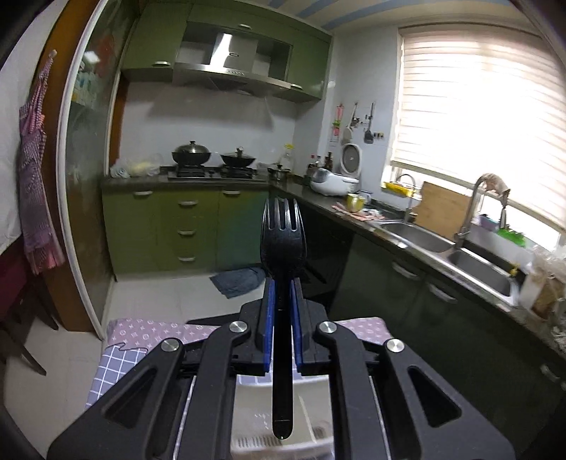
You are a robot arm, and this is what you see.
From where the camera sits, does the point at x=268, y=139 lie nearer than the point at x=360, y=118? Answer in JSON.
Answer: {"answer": false}
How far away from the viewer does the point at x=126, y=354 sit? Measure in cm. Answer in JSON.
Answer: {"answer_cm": 26}
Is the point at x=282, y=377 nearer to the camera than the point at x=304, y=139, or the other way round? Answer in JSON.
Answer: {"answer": "point at x=282, y=377"}
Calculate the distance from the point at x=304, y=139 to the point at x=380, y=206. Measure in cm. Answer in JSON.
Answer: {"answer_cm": 107}
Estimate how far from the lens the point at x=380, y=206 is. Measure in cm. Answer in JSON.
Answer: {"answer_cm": 139}
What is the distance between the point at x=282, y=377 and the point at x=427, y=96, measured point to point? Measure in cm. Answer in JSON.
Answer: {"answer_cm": 169}
